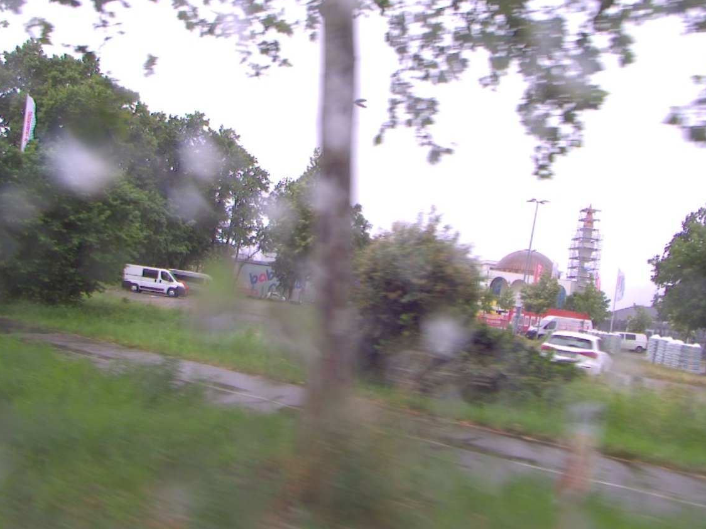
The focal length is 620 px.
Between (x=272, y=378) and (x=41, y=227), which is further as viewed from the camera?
(x=41, y=227)

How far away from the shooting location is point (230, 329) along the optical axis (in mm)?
17644

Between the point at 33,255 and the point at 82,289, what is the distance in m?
2.50

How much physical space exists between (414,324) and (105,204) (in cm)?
1257

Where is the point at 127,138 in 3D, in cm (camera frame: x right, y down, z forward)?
(-236, -125, 666)

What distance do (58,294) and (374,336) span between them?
1220cm

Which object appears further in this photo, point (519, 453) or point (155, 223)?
point (155, 223)

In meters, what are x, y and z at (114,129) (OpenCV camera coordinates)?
(-2.46, -1.33, 6.60)

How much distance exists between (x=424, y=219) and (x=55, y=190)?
1133 centimetres

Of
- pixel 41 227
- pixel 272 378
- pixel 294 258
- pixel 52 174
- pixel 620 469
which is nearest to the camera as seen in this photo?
pixel 620 469

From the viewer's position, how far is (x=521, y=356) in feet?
37.9

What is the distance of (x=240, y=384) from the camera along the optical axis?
10.3 meters

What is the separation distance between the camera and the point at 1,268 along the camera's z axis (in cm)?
1829

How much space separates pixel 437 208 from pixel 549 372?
12.6 ft

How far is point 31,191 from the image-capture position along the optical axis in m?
19.7

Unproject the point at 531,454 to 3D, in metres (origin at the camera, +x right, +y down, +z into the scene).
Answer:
(2.30, 2.35, 7.77)

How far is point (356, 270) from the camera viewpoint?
12.8 feet

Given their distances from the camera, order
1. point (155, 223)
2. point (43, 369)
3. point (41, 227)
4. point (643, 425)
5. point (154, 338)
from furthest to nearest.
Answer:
point (155, 223)
point (41, 227)
point (154, 338)
point (643, 425)
point (43, 369)

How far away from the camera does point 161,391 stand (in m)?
6.61

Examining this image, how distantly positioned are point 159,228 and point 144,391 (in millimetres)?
49805

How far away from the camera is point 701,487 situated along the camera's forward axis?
6908mm

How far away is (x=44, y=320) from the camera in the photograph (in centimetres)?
1686

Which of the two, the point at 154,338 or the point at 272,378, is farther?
the point at 154,338
